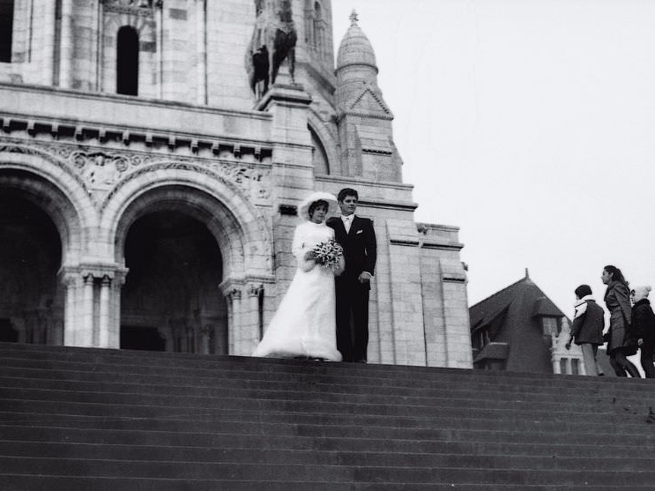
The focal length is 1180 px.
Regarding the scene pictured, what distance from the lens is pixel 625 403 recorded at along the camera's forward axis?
17095 mm

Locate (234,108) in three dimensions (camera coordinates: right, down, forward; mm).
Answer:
(-2163, -3163, 27327)

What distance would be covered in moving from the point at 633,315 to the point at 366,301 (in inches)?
203

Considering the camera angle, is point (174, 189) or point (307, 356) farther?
point (174, 189)

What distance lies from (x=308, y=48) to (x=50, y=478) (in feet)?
95.9

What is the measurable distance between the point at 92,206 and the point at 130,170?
1235 mm

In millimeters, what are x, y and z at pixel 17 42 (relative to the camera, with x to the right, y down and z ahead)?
(-8338, -5448, 31716)

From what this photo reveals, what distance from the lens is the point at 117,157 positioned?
25811 millimetres

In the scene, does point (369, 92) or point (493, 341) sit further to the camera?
point (493, 341)

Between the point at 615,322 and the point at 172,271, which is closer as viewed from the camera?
the point at 615,322

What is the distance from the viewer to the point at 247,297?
2600cm

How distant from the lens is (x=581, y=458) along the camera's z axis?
46.6ft

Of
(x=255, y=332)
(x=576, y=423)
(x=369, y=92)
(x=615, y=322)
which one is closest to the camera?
(x=576, y=423)

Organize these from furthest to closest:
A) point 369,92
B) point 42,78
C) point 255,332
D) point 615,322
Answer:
point 369,92, point 42,78, point 255,332, point 615,322

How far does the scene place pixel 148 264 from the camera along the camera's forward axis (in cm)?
2915

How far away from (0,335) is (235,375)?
551 inches

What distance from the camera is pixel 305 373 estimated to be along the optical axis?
16.1 m

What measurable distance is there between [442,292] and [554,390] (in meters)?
14.4

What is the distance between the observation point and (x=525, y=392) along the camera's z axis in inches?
669

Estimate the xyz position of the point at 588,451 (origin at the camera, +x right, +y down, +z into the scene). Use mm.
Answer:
(3228, 2552, 14603)

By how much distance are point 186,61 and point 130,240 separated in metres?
6.34

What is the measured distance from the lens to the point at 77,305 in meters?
24.8

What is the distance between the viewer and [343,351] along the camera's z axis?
56.7 ft
